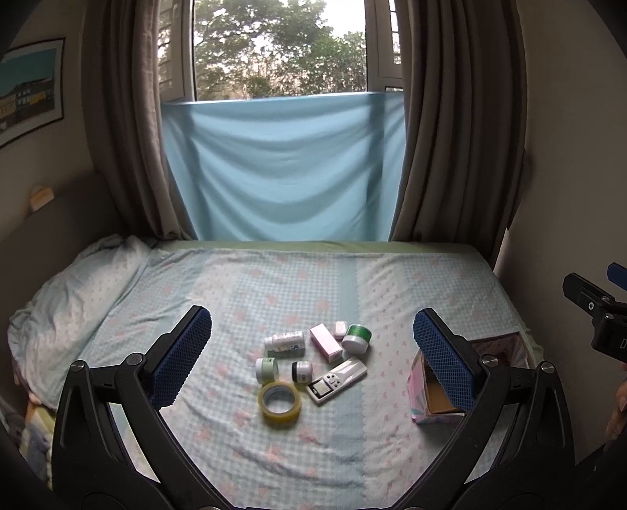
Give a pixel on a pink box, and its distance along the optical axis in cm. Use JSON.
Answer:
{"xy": [325, 343], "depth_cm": 58.9}

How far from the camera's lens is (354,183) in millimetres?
1128

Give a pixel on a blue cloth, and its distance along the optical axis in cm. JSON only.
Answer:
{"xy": [282, 168], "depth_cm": 111.7}

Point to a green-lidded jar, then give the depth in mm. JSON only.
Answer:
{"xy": [356, 338], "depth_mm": 571}

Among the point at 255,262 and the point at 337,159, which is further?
the point at 337,159

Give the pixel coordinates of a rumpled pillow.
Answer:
[74,290]

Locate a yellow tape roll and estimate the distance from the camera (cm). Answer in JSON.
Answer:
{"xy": [280, 404], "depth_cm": 47.5}

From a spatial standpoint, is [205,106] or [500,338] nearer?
[500,338]

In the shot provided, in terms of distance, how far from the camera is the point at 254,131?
1.03m

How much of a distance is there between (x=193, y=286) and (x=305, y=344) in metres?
0.49

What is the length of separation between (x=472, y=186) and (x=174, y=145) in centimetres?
147.3

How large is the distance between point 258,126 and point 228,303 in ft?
2.58

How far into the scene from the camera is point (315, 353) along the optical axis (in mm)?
604

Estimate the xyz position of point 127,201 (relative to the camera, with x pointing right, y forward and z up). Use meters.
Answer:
(-1.010, 1.012, 0.206)

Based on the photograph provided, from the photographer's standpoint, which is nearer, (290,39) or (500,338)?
(500,338)

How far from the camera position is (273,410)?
46.0 cm

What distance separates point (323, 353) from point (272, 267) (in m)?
0.41

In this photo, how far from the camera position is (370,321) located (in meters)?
0.68

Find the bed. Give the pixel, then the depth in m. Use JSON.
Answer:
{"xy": [274, 286], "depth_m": 0.822}

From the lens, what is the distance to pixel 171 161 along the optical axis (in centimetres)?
110.3

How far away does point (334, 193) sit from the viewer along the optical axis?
115.9 cm

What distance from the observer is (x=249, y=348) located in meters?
0.61

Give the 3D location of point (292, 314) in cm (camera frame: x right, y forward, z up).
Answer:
(-6.4, 72.0, -22.9)
